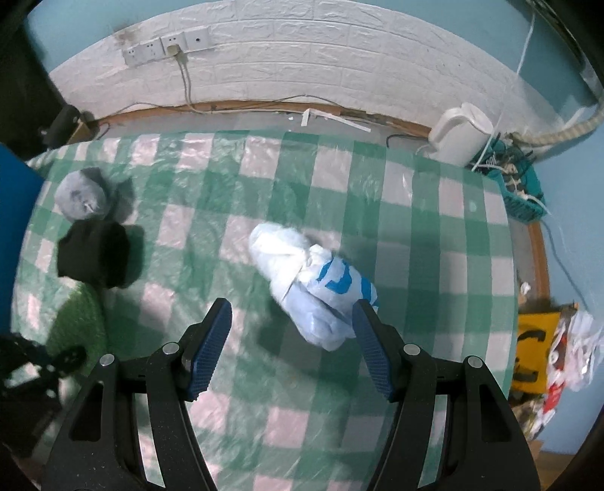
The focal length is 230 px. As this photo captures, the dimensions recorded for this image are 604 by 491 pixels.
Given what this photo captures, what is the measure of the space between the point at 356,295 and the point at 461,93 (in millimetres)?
792

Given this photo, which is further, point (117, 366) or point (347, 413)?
point (347, 413)

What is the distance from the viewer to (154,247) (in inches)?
6.83

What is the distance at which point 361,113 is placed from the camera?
0.68 meters

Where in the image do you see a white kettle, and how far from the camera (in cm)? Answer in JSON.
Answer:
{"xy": [459, 134], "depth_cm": 47.2}

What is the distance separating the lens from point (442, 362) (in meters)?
0.07

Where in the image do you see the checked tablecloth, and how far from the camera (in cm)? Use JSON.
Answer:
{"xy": [434, 234], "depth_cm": 17.6}

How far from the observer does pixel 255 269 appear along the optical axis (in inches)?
6.80

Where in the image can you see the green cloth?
[77, 321]

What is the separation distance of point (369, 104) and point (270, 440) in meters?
0.84

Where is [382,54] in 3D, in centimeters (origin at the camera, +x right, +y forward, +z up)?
(25.1, 44.9, 52.7)

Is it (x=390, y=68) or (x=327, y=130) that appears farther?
(x=327, y=130)

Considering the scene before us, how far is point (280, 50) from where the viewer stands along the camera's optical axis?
0.49 metres

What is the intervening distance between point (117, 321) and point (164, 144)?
0.17 m

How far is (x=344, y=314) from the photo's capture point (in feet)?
0.42

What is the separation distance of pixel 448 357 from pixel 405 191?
14.8 centimetres

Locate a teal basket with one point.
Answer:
(521, 189)

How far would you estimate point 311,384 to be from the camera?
149 mm

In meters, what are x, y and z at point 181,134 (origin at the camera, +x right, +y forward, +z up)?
(-0.104, 0.184, 0.104)

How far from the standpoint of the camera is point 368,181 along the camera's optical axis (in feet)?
0.60
